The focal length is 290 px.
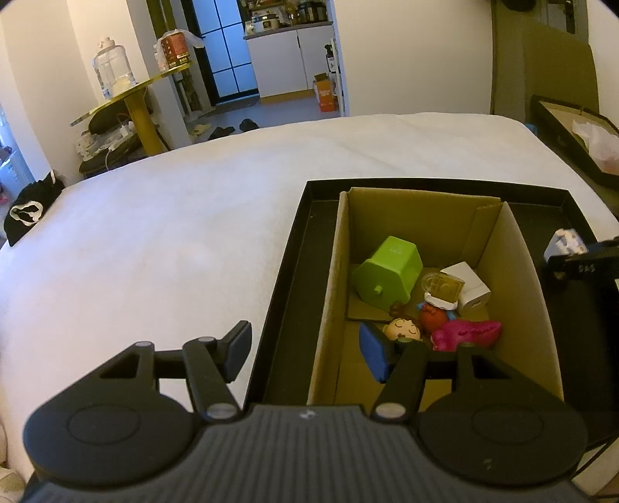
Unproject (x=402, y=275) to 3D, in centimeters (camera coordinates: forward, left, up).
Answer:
(22.8, -8.0, -1.6)

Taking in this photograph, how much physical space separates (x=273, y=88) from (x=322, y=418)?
3.033 metres

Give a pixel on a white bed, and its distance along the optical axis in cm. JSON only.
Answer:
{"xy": [174, 232], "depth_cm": 44.1}

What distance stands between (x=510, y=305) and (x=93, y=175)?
1832 millimetres

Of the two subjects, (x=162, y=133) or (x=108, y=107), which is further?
(x=162, y=133)

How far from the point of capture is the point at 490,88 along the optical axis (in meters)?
1.268

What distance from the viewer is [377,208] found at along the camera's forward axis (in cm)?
25.2

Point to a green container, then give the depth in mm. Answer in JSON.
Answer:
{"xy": [387, 271], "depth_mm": 233}

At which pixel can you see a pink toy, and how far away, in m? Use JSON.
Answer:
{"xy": [468, 333], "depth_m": 0.200}

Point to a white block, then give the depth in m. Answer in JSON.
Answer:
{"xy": [470, 288], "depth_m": 0.236}

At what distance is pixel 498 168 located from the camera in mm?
419

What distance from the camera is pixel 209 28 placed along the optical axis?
7.767ft

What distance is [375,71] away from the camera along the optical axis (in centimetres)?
132.8

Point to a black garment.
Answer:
(27, 213)

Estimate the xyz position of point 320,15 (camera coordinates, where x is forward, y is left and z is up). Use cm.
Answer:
(208.0, -14.3, 237.7)

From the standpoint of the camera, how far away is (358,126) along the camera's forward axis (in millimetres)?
621

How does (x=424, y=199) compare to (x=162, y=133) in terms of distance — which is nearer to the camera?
(x=424, y=199)

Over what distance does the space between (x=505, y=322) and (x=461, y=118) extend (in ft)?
2.026

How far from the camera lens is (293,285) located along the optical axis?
0.313 m

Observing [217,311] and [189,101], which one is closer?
[217,311]

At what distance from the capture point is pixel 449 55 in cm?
117.9

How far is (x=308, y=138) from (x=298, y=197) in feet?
0.795
